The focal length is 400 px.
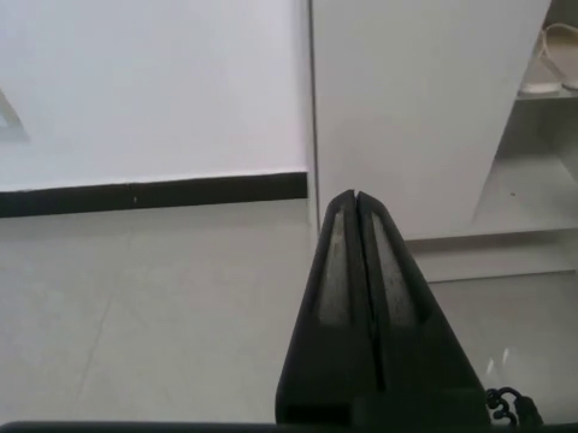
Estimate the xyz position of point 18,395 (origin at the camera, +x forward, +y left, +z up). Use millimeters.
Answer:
(546, 356, -237)

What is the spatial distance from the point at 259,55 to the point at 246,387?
464 mm

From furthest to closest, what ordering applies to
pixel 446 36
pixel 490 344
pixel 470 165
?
pixel 490 344 → pixel 470 165 → pixel 446 36

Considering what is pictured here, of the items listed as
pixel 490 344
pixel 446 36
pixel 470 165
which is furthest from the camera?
pixel 490 344

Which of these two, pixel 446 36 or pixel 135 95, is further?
pixel 135 95

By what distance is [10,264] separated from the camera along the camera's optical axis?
70.0 centimetres

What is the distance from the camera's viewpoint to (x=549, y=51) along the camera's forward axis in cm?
48.1

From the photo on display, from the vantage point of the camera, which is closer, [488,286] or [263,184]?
[488,286]

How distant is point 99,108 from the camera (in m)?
0.638

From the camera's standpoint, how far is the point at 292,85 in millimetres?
615

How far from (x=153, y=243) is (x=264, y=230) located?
19.2cm

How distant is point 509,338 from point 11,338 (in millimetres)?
724

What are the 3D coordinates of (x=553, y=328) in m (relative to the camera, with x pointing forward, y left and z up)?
(0.546, -0.390, -0.167)

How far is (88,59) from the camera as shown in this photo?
58.8cm

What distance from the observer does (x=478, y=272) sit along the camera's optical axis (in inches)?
23.88

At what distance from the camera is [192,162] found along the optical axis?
0.706m

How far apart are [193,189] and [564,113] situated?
63.0cm

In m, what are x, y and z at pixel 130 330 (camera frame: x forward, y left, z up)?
(0.598, 0.232, -0.168)

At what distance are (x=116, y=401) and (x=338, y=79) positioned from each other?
483 mm

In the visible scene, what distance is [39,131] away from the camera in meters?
0.663

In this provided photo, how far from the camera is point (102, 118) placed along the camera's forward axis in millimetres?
649

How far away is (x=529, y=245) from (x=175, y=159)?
2.017ft
